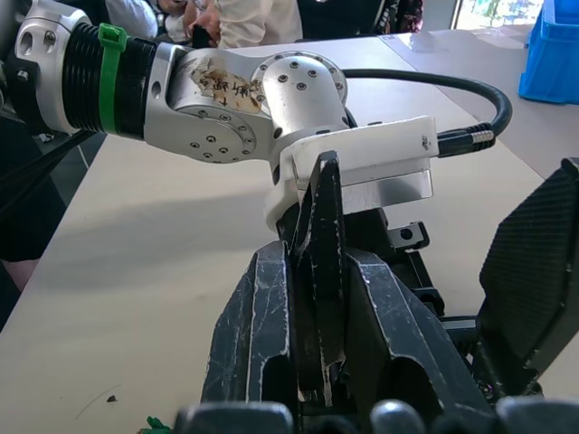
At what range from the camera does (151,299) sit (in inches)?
8.10

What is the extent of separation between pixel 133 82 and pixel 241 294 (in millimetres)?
163

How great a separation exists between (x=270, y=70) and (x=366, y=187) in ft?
0.384

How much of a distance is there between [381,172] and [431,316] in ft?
0.205

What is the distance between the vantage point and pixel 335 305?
3.12 inches

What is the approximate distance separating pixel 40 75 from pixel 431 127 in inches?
7.43

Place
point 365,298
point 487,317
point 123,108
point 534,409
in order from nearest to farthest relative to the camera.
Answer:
point 534,409
point 365,298
point 487,317
point 123,108

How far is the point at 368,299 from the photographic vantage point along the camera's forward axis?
6.8 centimetres

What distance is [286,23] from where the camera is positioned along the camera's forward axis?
111.2 cm

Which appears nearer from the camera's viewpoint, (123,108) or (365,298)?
(365,298)

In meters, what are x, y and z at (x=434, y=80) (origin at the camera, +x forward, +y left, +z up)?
(0.184, -0.075, 0.070)

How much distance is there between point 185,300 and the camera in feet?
0.669

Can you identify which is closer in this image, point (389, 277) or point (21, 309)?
point (389, 277)

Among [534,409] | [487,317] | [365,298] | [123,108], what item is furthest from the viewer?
[123,108]

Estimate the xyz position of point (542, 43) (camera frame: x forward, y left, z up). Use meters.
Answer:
(0.358, -0.258, 0.175)

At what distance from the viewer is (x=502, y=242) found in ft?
0.282

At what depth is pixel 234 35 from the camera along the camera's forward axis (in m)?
1.086

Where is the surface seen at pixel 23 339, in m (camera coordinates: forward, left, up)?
(0.188, 0.146, -0.069)

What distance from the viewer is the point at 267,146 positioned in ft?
0.681

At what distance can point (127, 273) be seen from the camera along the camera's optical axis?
0.223m

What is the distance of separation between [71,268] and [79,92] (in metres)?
0.114

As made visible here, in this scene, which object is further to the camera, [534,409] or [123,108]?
[123,108]

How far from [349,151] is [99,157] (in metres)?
0.300
